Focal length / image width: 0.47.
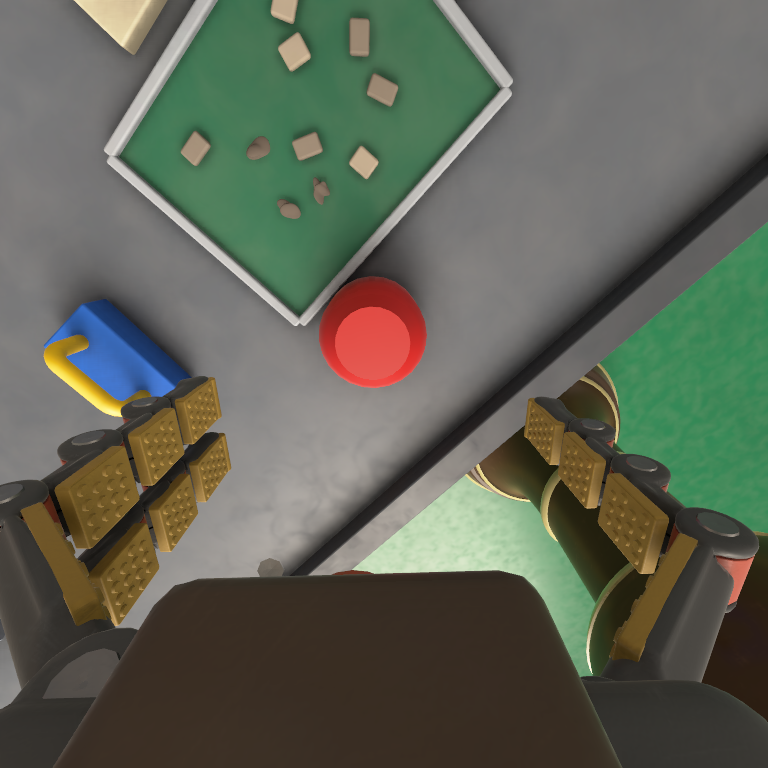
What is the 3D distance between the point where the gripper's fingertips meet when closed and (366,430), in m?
0.19

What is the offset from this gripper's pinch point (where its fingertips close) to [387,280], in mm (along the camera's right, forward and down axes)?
(7, 127, -96)

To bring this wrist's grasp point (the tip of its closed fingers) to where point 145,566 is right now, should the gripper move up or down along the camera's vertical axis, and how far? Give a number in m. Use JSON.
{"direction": "down", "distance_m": 0.038}

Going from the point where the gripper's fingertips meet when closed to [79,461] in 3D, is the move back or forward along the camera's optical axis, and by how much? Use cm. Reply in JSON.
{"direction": "back", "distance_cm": 7.2}

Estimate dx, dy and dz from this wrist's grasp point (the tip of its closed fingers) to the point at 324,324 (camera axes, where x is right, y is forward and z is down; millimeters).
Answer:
(-39, 103, -58)

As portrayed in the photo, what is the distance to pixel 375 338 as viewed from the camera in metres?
0.26

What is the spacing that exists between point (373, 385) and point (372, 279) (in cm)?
7.9

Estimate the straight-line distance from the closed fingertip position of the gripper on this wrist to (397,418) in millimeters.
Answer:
188

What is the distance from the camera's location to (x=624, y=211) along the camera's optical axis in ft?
0.97

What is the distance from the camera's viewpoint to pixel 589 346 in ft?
1.01

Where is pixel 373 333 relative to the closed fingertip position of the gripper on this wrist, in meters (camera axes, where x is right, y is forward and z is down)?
(-0.003, 0.092, -0.050)

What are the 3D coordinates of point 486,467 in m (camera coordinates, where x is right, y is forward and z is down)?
(0.306, 1.135, 0.249)

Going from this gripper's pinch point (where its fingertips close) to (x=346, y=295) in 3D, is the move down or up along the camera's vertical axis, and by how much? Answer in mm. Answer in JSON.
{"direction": "up", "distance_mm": 77}

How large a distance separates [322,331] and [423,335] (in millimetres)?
73

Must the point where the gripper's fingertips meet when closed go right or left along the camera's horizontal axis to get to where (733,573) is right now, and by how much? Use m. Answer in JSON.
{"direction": "right", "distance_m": 0.081}

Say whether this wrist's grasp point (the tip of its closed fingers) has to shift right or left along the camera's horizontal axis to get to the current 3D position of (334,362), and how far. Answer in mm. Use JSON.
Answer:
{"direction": "left", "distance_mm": 32}

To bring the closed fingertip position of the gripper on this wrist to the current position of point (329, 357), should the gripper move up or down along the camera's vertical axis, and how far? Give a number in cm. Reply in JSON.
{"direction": "up", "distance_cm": 3.5}

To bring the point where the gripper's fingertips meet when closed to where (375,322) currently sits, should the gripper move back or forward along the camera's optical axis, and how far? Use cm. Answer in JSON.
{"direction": "forward", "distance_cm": 8.9}

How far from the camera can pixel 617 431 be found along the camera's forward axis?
1112 mm

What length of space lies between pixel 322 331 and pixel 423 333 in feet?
0.24
